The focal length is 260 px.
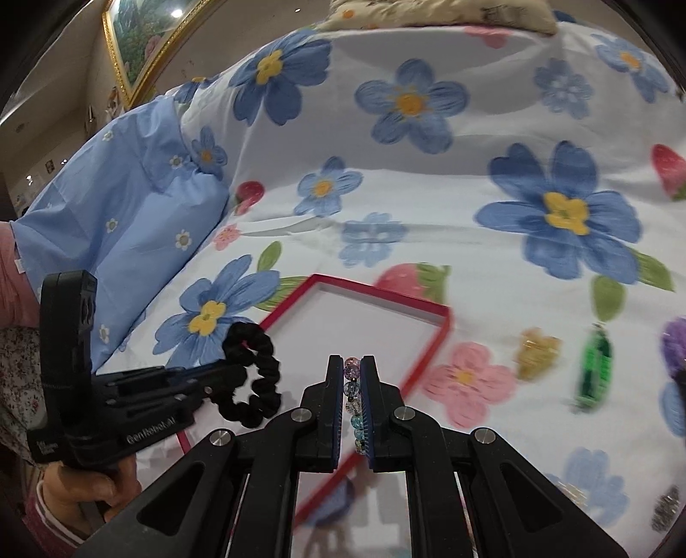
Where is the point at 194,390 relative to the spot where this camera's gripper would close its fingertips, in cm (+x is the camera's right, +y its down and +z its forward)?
(-9.9, 2.5, 1.0)

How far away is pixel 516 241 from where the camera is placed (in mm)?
283

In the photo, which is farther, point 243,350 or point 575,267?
point 575,267

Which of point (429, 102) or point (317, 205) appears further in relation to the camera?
point (317, 205)

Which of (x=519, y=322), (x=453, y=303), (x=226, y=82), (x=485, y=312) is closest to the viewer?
(x=519, y=322)

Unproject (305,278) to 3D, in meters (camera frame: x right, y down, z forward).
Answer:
(-0.065, -0.025, 0.401)

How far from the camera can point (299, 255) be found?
44.0 cm

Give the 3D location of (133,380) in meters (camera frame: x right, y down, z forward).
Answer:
(-0.166, 0.067, 0.145)

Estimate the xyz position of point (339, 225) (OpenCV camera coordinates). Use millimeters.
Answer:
(-15, -114, 430)

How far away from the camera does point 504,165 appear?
0.32 metres

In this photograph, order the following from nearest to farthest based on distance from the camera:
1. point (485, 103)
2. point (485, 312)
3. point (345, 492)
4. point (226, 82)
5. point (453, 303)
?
point (345, 492) < point (485, 312) < point (453, 303) < point (485, 103) < point (226, 82)

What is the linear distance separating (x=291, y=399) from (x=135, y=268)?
0.54 meters

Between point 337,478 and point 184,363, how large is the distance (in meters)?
0.31

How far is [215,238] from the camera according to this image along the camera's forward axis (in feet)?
1.87

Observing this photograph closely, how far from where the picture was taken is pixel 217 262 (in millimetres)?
519

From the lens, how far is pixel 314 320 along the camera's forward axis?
0.34 metres

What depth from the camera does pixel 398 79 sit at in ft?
1.03

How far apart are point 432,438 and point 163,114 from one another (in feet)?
3.32

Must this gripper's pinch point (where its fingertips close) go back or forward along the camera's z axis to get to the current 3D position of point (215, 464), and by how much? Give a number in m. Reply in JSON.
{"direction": "back", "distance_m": 0.081}

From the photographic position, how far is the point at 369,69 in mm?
317

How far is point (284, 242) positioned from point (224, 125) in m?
0.36

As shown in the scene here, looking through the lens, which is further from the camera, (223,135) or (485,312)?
(223,135)

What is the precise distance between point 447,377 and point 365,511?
13.5 cm

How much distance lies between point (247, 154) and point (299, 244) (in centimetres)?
29.2

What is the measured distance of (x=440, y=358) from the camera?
234 mm

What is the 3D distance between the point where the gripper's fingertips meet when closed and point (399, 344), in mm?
145

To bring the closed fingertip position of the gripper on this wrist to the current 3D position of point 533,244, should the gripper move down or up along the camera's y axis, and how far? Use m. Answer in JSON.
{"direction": "up", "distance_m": 0.099}
